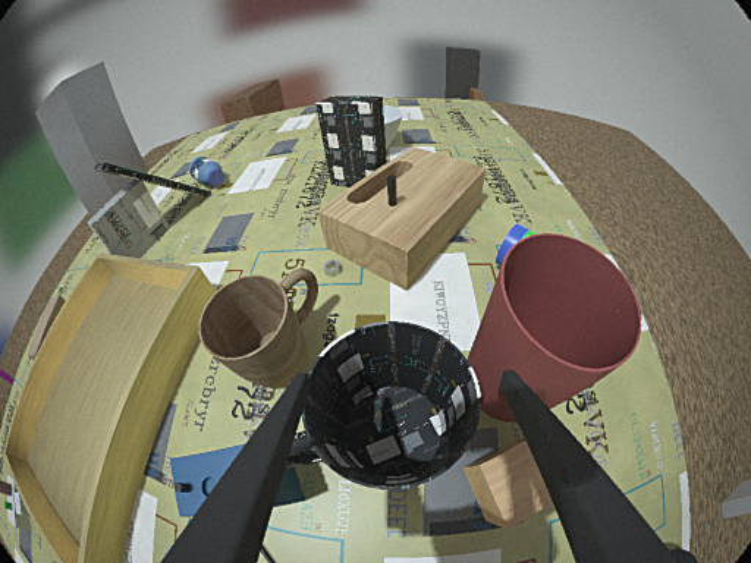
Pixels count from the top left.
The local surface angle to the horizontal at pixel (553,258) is 89 deg.
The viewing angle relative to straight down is 40 deg.
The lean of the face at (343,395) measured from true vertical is 3 deg.
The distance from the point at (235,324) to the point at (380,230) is 152 millimetres.
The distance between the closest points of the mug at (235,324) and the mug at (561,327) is 124 millimetres.
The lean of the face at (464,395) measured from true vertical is 2 deg.
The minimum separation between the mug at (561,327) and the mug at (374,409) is 23 millimetres.
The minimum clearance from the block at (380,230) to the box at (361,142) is 19 millimetres.
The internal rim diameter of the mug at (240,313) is 68 millimetres.
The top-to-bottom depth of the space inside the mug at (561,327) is 110 millimetres.
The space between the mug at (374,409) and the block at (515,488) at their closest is 21 millimetres.
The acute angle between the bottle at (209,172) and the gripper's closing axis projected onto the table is 40 deg.
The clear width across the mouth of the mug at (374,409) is 78 millimetres.
